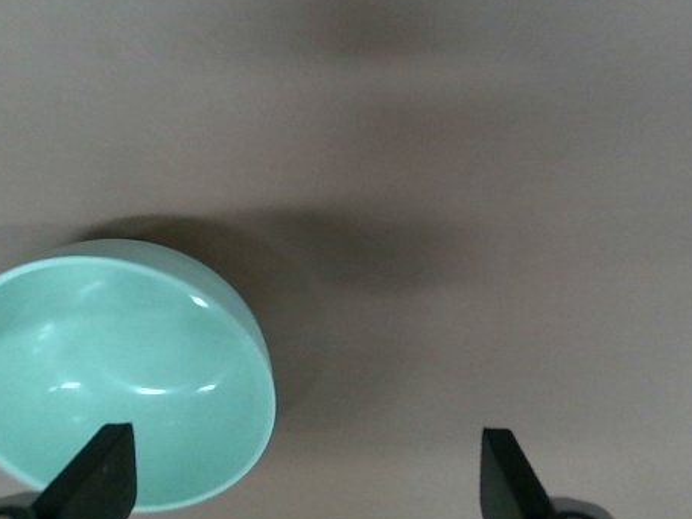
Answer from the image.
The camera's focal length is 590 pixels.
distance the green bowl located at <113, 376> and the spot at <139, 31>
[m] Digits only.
0.168
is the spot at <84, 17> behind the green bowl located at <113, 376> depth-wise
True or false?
False.
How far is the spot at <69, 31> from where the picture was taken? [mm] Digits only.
232
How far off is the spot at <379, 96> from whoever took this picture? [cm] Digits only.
24.5
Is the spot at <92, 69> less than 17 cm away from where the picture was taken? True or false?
False.
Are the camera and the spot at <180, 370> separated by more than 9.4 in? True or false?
True.
